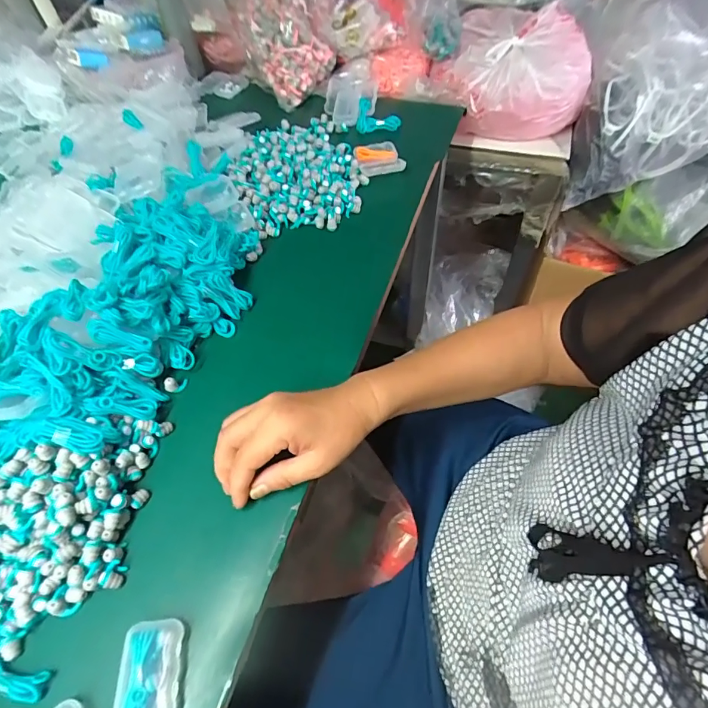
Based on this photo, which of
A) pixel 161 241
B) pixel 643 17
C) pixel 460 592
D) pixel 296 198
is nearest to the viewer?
pixel 460 592

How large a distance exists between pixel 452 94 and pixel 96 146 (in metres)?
0.52

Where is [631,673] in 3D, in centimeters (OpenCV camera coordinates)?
(13.4, 15.4, 20.9)

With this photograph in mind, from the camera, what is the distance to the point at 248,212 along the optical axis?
0.49 m

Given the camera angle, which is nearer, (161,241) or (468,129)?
(161,241)

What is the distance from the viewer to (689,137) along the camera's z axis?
0.67 m

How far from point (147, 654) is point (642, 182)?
2.987 feet

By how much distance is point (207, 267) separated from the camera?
0.42 meters

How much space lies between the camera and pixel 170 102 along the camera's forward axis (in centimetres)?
62.6

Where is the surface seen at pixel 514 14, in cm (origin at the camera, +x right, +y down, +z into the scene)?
(24.9, -52.7, 67.4)

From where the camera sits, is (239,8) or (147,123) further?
(239,8)

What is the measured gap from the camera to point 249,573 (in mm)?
311

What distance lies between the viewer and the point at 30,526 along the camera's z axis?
300 millimetres

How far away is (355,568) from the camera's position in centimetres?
54.6

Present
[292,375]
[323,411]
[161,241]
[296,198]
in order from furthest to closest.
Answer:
1. [292,375]
2. [296,198]
3. [161,241]
4. [323,411]

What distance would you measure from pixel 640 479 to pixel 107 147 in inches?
25.37

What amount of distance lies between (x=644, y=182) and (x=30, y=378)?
0.90 meters

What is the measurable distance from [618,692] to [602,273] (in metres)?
0.84

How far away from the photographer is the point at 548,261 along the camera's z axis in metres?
0.86

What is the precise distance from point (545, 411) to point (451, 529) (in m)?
0.24

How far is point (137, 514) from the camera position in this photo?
0.34m

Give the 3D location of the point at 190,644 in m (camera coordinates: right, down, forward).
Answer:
(-0.110, 0.195, 0.292)
